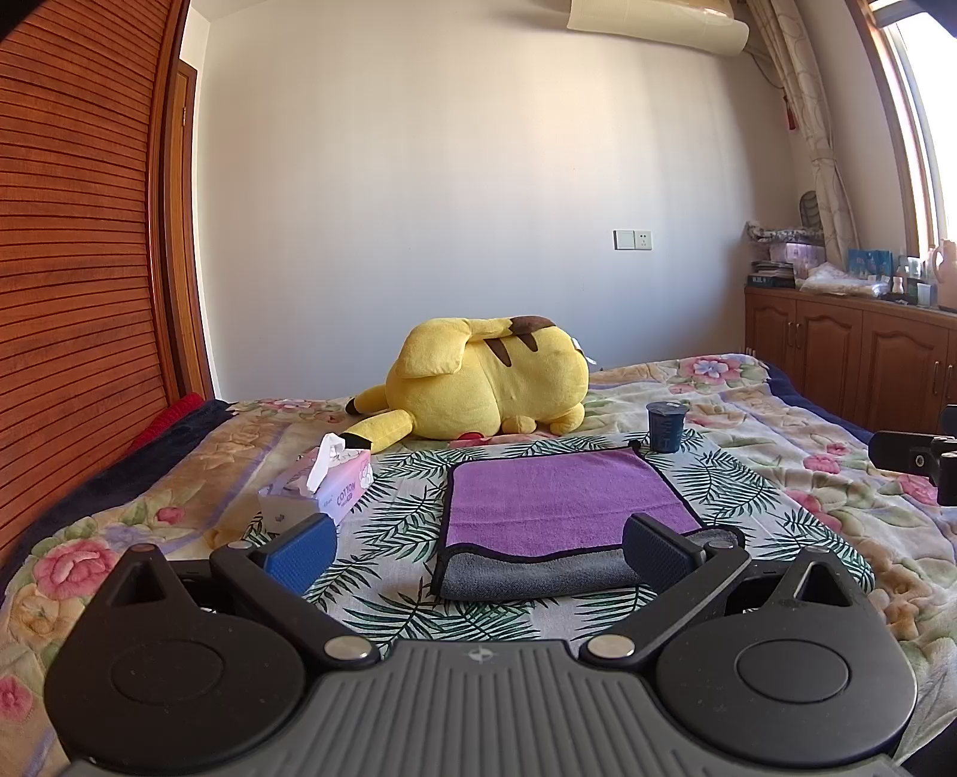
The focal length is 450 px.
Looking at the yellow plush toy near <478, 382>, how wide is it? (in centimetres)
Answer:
21.4 cm wide.
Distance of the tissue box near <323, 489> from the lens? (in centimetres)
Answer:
It's roughly 46.8 cm from the lens.
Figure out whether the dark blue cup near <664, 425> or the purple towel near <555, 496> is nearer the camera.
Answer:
The purple towel is closest.
